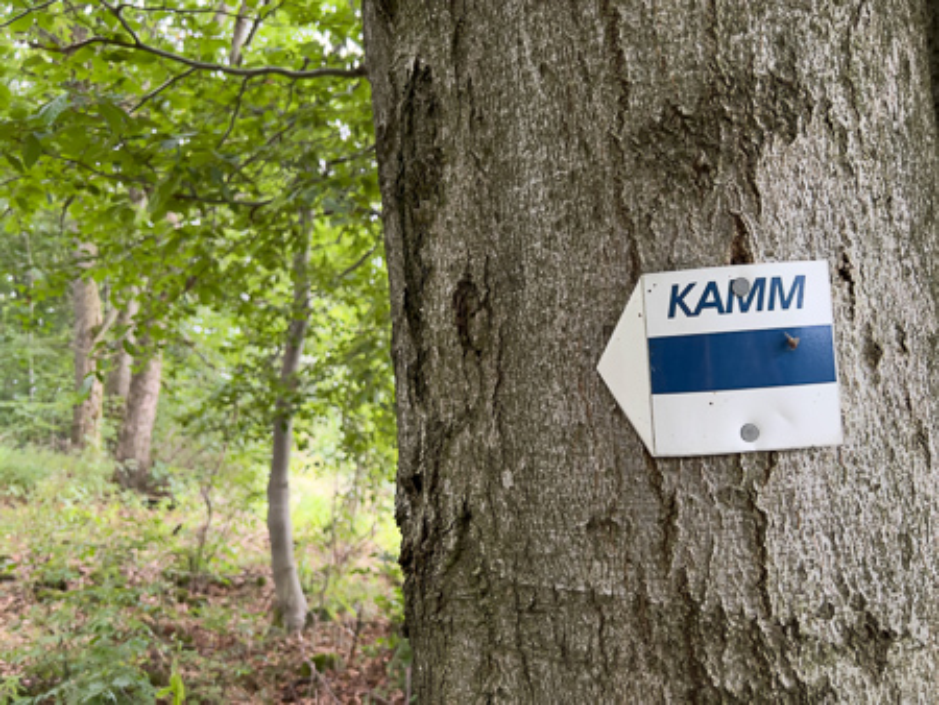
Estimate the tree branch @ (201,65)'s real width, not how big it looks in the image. approx. 2.3 centimetres
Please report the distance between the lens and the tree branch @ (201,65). approx. 309.5 centimetres
